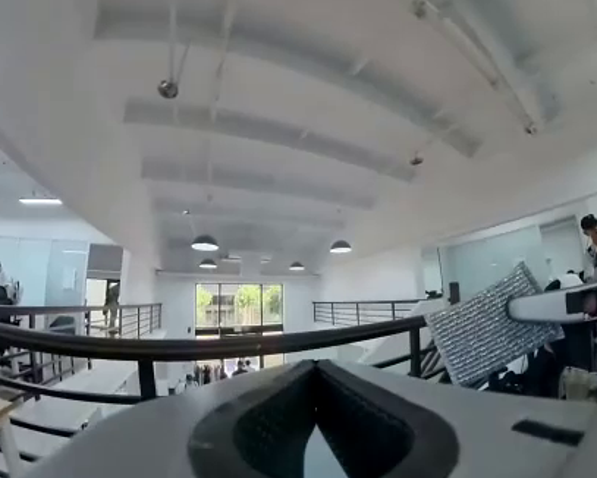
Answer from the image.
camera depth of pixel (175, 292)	5867 millimeters
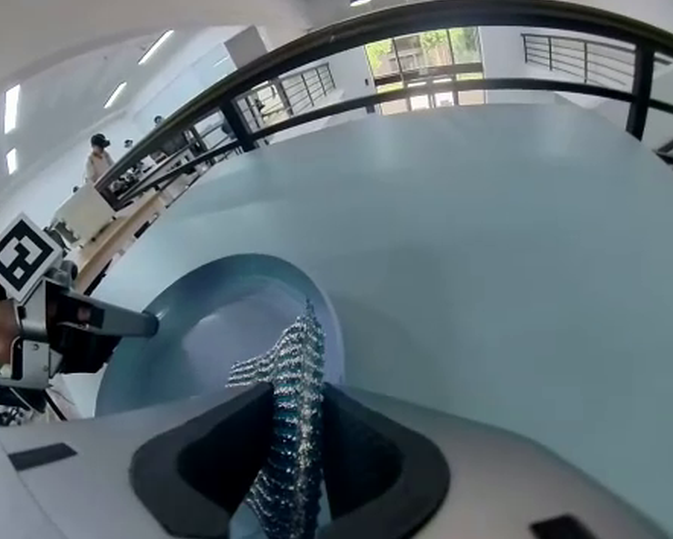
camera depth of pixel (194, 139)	2326 millimeters
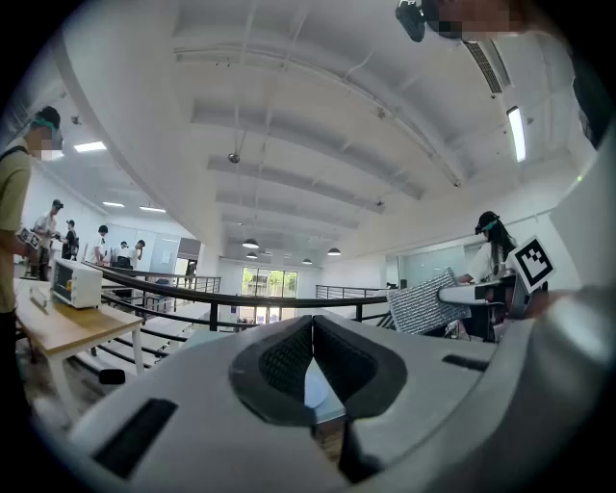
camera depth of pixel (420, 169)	2738 millimeters
